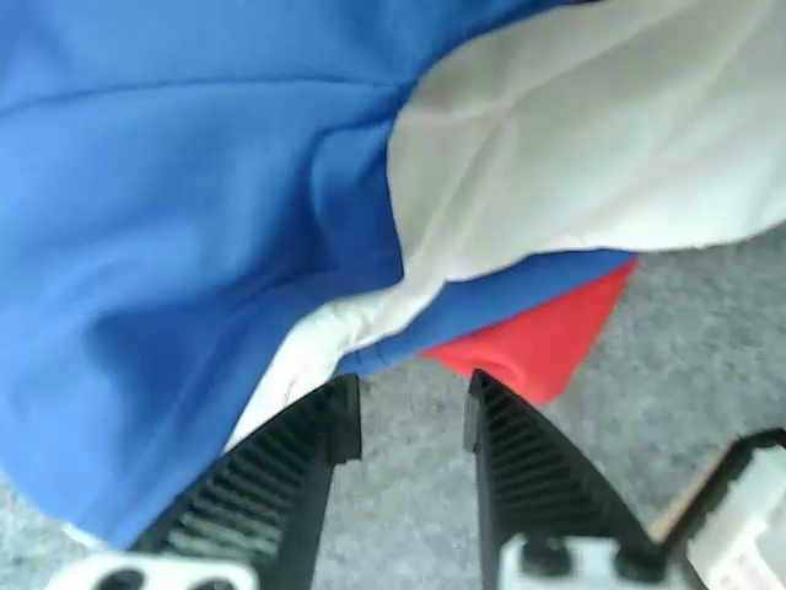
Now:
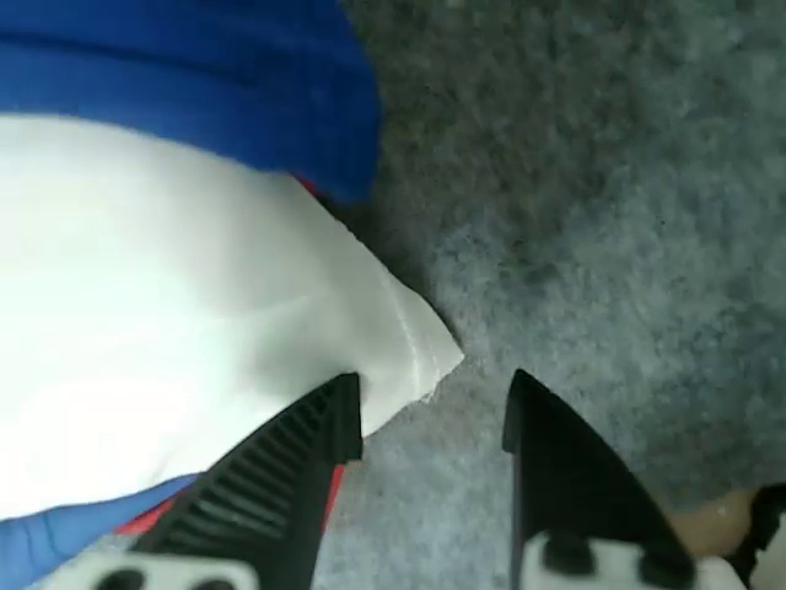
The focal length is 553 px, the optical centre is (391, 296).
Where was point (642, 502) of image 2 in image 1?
on the gripper
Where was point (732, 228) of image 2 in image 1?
out of view
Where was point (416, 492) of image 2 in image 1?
[628, 368]
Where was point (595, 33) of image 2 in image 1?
out of view
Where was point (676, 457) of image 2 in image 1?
out of view
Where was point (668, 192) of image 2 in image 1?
out of view
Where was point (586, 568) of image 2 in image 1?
on the gripper
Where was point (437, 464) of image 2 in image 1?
[656, 344]
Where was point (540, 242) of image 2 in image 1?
out of view
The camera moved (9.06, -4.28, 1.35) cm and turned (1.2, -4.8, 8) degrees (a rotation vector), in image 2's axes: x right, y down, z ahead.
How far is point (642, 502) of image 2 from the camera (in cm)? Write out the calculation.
In image 1: it moves with the camera, so can't triangulate
Depth by eye ~ 8.5 cm
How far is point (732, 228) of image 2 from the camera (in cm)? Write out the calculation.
In image 1: out of view, so can't triangulate
Depth by eye ~ 13.6 cm
